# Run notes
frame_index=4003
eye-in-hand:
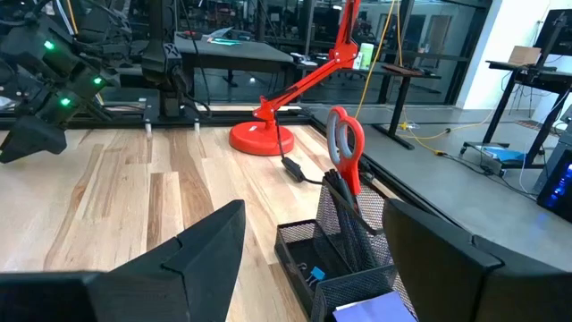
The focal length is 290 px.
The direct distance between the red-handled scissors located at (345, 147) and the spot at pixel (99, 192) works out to 36.4 centimetres.
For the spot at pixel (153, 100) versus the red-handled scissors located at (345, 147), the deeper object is the spot at pixel (153, 100).
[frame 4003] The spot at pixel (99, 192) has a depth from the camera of 42.6 centimetres.
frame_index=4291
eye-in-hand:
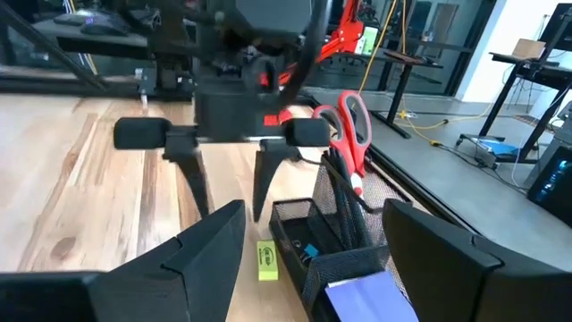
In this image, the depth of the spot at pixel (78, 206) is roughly 33.7 centimetres.
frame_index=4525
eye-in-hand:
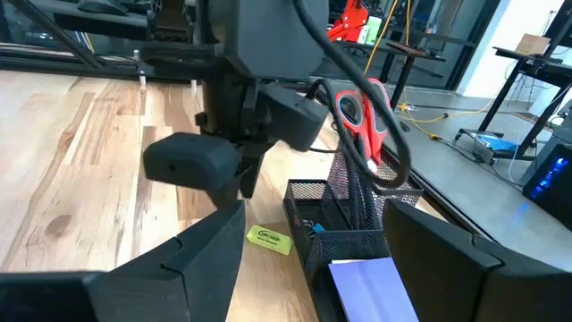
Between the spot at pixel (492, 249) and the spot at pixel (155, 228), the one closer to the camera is the spot at pixel (492, 249).
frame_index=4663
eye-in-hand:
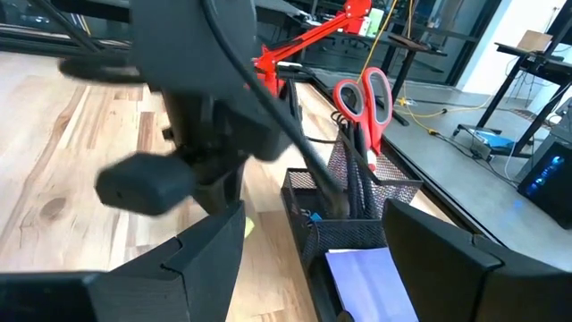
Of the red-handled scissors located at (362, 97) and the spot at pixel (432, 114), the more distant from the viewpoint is the spot at pixel (432, 114).
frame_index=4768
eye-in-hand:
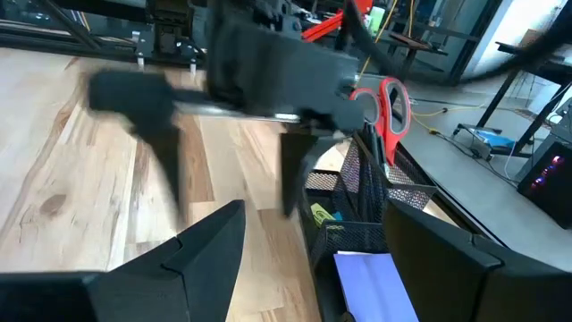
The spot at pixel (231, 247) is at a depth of 8.6 centimetres.
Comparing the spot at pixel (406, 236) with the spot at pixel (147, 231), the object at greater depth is the spot at pixel (147, 231).
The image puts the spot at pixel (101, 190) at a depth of 30.8 centimetres.
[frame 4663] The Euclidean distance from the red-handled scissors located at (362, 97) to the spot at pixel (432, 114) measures 383.4 centimetres.
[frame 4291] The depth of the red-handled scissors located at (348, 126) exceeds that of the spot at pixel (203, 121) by 7.3 centimetres.
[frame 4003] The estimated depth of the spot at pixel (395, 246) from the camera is 9.5 centimetres.
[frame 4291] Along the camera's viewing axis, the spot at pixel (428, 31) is 456.5 centimetres out.
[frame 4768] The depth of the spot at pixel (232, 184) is 36.9 centimetres.
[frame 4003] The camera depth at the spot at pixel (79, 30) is 43.4 centimetres.
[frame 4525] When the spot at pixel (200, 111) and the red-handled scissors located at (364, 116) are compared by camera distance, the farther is the spot at pixel (200, 111).
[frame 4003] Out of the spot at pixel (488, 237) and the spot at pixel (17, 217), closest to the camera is the spot at pixel (17, 217).
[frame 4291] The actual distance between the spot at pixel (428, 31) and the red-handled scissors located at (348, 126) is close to 515.5 centimetres.
